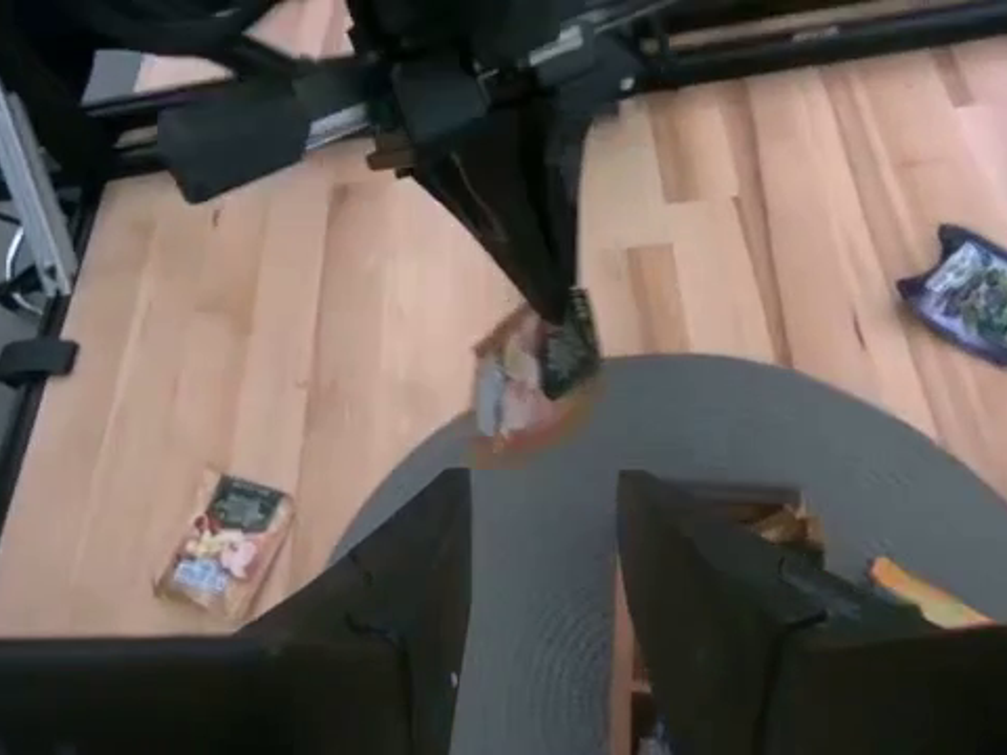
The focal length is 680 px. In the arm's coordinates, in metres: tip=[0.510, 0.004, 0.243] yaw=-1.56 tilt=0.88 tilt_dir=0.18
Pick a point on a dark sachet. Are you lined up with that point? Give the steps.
Dark sachet: pixel (984, 296)
Where the gripper would land if lowered straight down: (611, 668)
Gap right in the picture ≈ 0.213 m
Gap up in the picture ≈ 0.180 m
Picture right, in the arm's axes = (cos(yaw), sin(yaw)) = (cos(-1.56), sin(-1.56)) = (0.011, -1.000)
Picture up, in the arm's axes = (-sin(yaw), cos(yaw)) = (1.000, 0.011)
Move = gap right × picture right + gap up × picture up = 0.213 × (0.011, -1.000) + 0.180 × (1.000, 0.011) = (0.182, -0.211) m
Goal = tip + move = (0.510, 0.004) + (0.182, -0.211) = (0.692, -0.207) m
Length of the move = √(0.182² + (-0.211)²) = 0.279 m
Lined up (within 0.02 m)? 0.279 ≥ 0.02, so no
